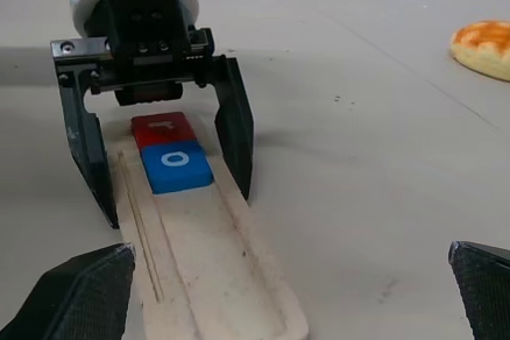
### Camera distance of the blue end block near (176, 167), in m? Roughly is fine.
0.23 m

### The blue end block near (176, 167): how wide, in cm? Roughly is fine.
3 cm

